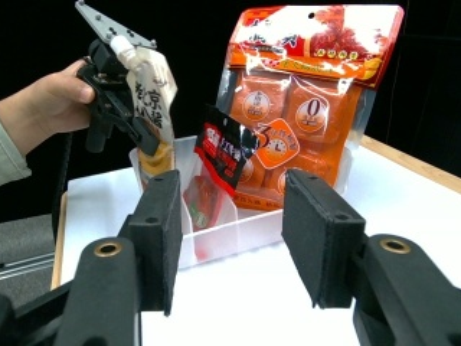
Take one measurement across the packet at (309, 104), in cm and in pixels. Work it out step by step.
Physical size ≈ 17.9 cm
Opposite edges: (220, 82), (366, 118)
Size in the image = √((366 - 220)² + (118 - 82)²) = 150 px
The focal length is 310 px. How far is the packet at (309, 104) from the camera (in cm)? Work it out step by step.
Depth = focal length · physical size / size in the image = 310 · 17.9 / 150 = 37.0 cm
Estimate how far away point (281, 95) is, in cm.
37.0
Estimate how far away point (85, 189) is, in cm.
49.3
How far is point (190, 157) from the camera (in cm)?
41.5
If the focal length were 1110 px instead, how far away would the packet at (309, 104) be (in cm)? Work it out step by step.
Depth = focal length · physical size / size in the image = 1110 · 17.9 / 150 = 132.5 cm
